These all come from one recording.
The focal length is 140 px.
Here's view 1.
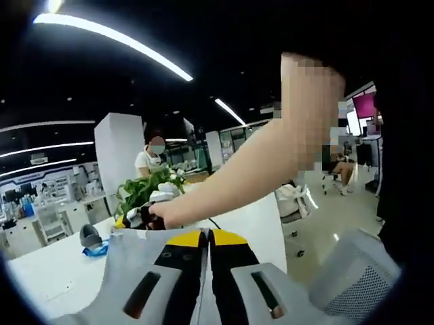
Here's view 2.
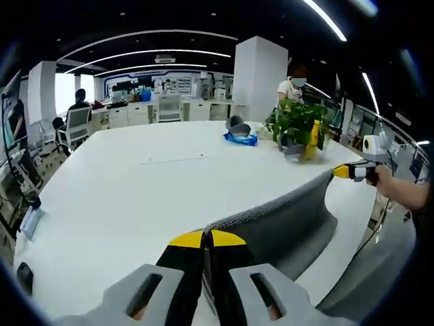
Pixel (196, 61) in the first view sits 7.5 ft from the camera.
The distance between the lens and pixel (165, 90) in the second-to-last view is 9.7 ft.
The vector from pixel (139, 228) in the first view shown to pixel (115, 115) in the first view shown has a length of 11.9 ft.
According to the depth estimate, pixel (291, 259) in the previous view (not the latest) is 3.3 ft from the camera.
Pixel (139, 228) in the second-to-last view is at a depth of 0.9 ft.
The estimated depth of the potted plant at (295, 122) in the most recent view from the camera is 2.0 ft.
